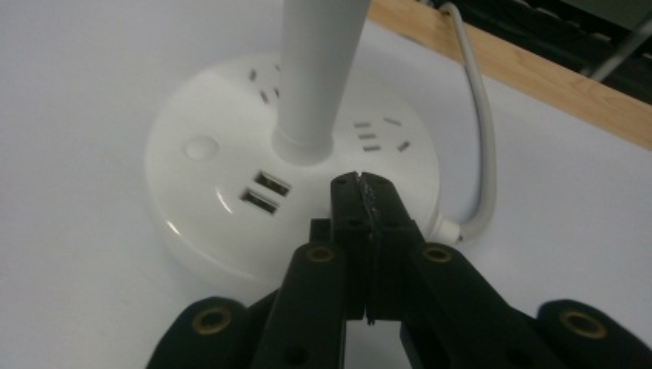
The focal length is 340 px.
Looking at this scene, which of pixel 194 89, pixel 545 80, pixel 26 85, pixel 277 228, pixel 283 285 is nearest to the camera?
pixel 283 285

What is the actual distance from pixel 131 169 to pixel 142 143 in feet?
0.05

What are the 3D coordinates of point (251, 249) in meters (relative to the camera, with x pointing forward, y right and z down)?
(0.107, -0.024, 0.021)

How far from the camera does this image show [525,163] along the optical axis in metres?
0.19

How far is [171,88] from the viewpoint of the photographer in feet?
0.58

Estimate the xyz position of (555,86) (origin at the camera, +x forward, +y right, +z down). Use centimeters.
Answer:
(28.0, 19.4, -8.2)

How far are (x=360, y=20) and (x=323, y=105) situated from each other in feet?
0.09

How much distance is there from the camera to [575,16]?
1331mm

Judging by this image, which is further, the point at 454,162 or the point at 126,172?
the point at 454,162

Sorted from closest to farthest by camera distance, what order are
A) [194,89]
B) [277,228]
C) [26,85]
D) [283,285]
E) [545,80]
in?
[283,285]
[277,228]
[194,89]
[26,85]
[545,80]

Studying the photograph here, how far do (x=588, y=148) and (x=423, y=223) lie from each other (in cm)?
16.3

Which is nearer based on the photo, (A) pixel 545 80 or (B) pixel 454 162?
(B) pixel 454 162

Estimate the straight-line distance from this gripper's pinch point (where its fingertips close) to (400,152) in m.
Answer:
0.04

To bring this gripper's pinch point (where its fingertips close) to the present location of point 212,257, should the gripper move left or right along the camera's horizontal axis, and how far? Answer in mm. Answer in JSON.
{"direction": "left", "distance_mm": 44}

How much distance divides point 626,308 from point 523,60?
22.1 cm

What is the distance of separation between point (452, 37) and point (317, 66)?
0.813 feet

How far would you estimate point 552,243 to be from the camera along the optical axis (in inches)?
6.51

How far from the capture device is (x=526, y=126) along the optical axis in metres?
0.21

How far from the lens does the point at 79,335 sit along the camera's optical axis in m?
0.11

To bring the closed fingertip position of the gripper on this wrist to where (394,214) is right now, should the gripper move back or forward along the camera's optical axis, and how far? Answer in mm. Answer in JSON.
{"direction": "back", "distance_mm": 29}

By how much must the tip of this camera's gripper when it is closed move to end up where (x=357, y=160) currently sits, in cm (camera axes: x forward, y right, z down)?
(2.1, 0.4, -1.6)

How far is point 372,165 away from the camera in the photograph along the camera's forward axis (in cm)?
13.4

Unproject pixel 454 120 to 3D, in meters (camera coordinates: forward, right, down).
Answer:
(0.203, 0.078, -0.039)

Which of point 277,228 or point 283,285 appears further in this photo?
point 277,228

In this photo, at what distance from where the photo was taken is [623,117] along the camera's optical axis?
271 mm

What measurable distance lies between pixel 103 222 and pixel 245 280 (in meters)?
0.07

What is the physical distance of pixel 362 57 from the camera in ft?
0.72
